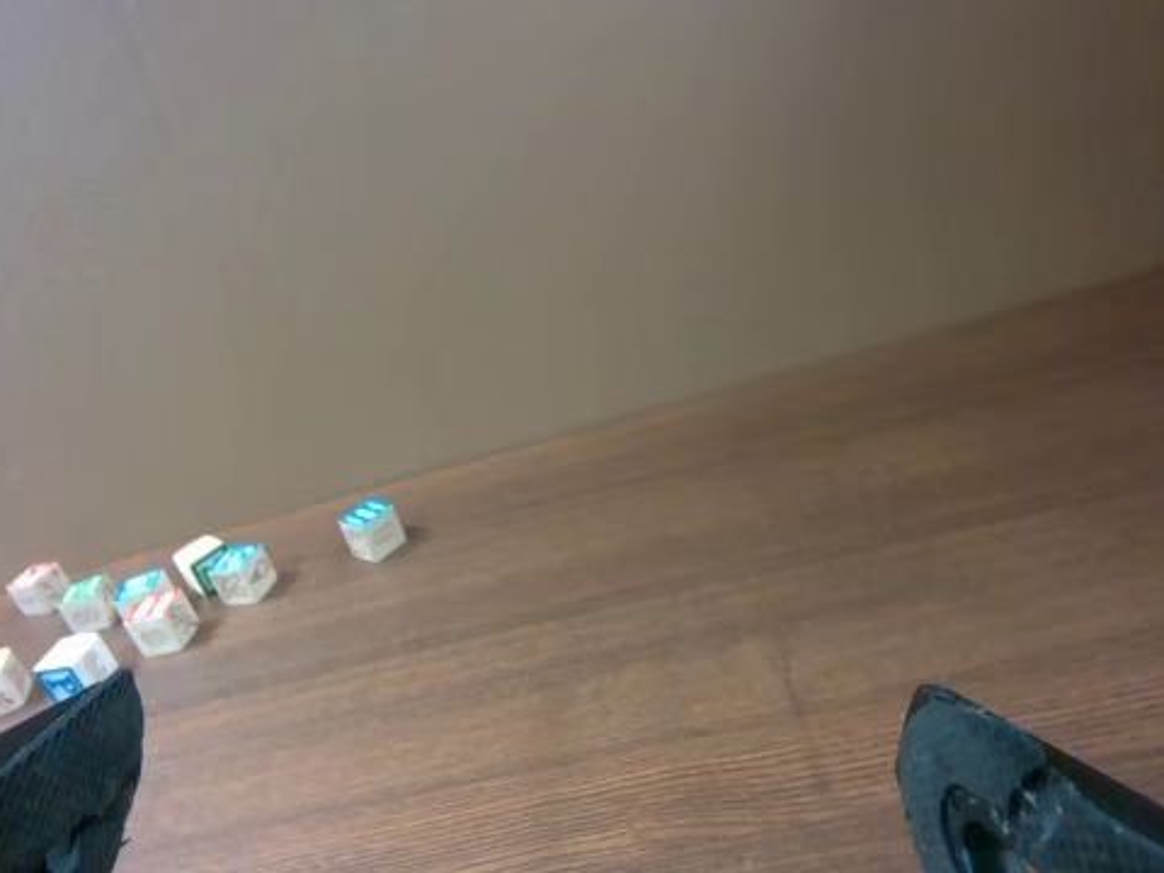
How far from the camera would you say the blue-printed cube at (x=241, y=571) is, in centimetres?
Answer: 53.2
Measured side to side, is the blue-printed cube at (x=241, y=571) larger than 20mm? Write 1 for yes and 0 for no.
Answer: 1
